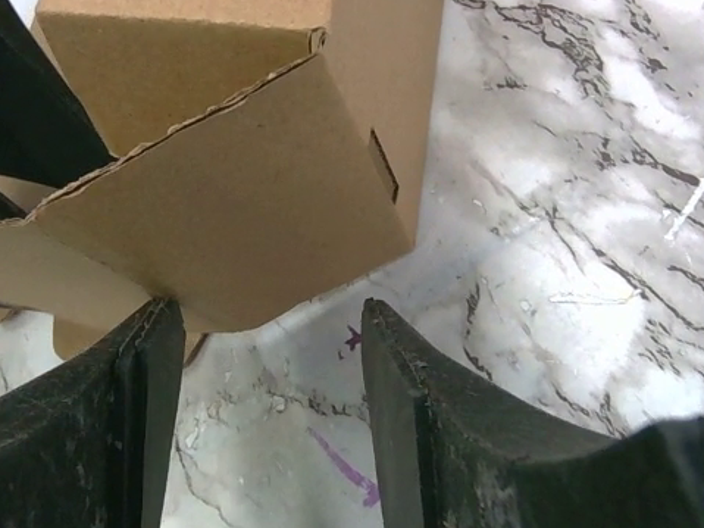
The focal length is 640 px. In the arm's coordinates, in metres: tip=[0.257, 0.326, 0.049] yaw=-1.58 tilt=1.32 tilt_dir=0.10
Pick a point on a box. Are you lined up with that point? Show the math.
Box: at (243, 8)
Spot straight below the gripper: (327, 346)
Error right in the image ≈ 0.028 m (measured parallel to the ground, though from here the point appears left of the landing spot)
Error up in the image ≈ 0.026 m
Image right, in the arm's axes = (cos(yaw), sin(yaw)) = (cos(-1.58), sin(-1.58)) = (-0.009, -1.000)
Image up, in the arm's axes = (-sin(yaw), cos(yaw)) = (1.000, -0.009)
Move = error right × image right + error up × image up = 0.028 × (-0.009, -1.000) + 0.026 × (1.000, -0.009) = (0.026, -0.028) m
New position = tip + move = (0.257, 0.326) + (0.026, -0.028) = (0.283, 0.298) m
Length of the move = √(0.026² + (-0.028)²) = 0.038 m
Lined up (within 0.02 m)? 0.038 ≥ 0.02, so no
